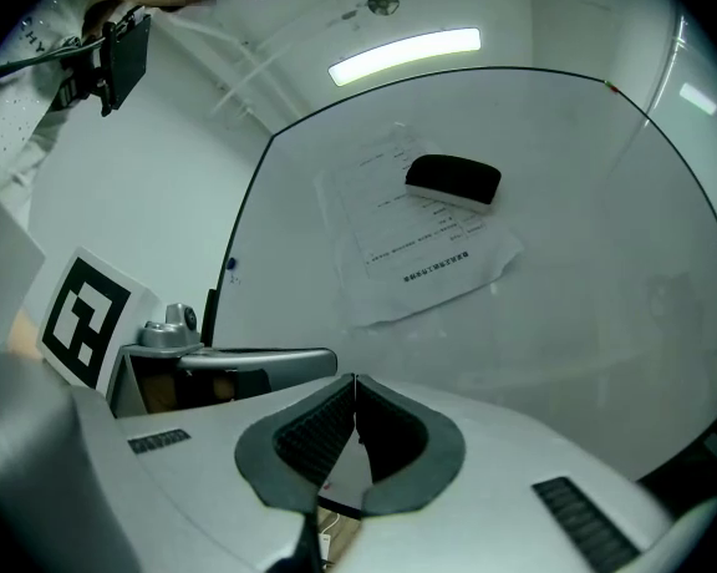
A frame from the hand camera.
camera range to pixel x=365, y=237 ... 25.4 centimetres
pixel x=212, y=131 camera distance ... 122.6 centimetres
depth at pixel x=286, y=331 ... 26.9 centimetres
pixel x=477, y=307 depth value ... 18.1 centimetres
pixel x=270, y=246 or pixel x=283, y=345 farther away ... pixel x=270, y=246
